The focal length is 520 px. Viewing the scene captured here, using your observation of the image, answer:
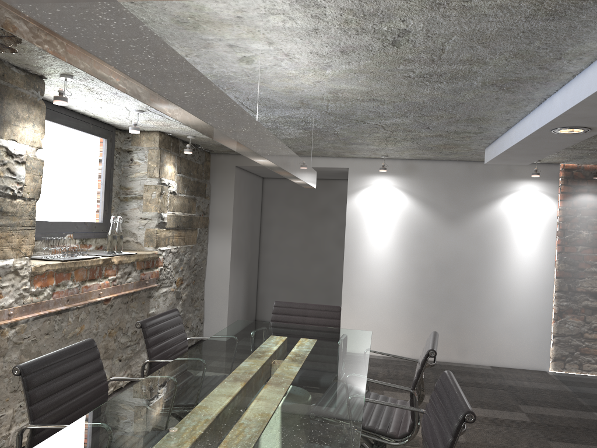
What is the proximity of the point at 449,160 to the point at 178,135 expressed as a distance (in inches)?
111

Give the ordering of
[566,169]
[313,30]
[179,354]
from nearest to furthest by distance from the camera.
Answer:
[313,30]
[179,354]
[566,169]

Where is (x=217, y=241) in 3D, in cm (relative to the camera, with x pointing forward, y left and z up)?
(594, 93, -20)

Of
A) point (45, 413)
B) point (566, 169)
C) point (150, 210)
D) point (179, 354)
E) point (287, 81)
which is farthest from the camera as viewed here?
point (566, 169)

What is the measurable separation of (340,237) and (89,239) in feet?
12.0

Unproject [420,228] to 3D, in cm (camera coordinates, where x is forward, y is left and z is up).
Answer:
(557, -131, -5)

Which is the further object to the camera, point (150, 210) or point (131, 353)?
point (150, 210)

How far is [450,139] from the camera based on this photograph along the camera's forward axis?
14.1ft

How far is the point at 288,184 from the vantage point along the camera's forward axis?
283 inches

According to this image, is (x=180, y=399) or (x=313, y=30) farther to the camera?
(x=313, y=30)

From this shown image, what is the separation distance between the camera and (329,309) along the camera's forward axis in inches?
139

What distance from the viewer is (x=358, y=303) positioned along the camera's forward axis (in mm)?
5669

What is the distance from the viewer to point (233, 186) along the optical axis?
5.91 metres

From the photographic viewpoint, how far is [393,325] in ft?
18.4

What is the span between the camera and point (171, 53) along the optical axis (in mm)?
1095

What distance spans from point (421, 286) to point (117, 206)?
3199 millimetres

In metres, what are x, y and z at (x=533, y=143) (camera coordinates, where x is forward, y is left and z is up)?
(3.52, -1.60, 0.55)

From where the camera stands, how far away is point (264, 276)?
7.24 m

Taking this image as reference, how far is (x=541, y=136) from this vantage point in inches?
128

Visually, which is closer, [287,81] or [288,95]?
[287,81]

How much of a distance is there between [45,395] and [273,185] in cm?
551

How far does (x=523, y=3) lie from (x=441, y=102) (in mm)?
1365

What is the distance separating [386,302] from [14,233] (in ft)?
12.6
